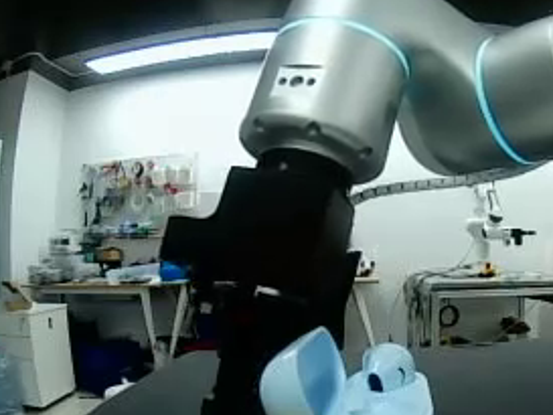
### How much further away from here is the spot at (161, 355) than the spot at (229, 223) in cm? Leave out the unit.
244

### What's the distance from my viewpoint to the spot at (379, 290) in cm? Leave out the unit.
291

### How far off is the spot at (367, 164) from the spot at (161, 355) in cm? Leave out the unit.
276

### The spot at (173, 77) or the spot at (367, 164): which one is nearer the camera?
spot at (367, 164)

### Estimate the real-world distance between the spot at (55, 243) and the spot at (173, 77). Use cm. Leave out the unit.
169

